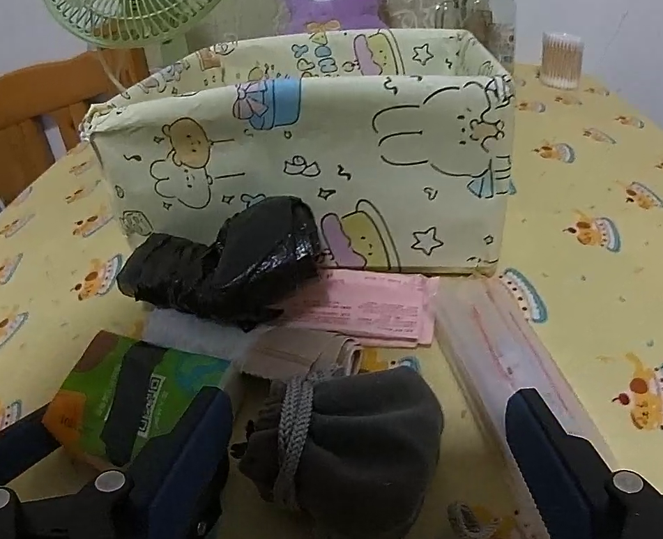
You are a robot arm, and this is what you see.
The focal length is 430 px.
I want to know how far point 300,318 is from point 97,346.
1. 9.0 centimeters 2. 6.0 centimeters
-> 1
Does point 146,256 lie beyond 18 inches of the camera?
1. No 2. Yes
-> 1
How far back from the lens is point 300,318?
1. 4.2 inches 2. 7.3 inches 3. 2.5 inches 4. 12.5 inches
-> 2
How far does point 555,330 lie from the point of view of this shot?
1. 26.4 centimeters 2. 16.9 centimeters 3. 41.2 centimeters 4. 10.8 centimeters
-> 2
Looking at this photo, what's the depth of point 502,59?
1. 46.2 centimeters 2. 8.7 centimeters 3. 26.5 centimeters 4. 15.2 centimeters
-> 1
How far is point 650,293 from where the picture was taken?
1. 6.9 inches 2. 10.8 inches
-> 1
